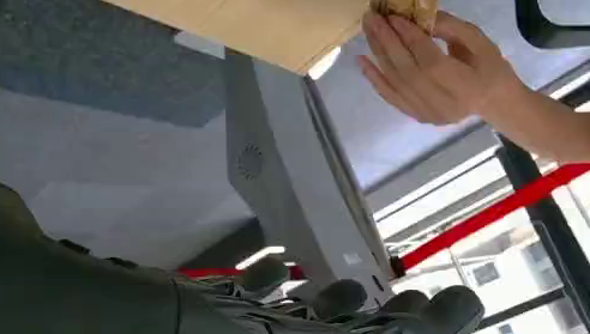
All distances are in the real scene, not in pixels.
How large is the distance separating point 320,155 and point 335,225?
0.795ft

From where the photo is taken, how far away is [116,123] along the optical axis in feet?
6.334

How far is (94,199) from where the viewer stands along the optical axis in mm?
2376

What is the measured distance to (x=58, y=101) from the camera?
1.708 meters

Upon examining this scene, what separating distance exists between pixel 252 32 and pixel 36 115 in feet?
4.644

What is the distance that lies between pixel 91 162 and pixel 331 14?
1746mm

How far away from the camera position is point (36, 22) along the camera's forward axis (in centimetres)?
140.7

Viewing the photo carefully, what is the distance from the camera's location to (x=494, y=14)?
2.150m

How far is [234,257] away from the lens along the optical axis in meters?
3.498

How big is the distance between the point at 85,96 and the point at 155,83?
220 millimetres

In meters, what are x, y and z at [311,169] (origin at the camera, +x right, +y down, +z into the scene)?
(0.047, 0.007, 1.405)

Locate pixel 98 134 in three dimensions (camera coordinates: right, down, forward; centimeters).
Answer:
(-70.5, -11.7, 195.3)

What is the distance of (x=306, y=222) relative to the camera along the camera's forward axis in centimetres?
126.0

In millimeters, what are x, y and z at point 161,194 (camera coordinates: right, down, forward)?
(-639, 134, 2579)

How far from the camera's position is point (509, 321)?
11.260ft

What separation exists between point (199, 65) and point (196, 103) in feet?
0.746

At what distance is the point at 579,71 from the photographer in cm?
295.0

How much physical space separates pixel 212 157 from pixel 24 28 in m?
1.112
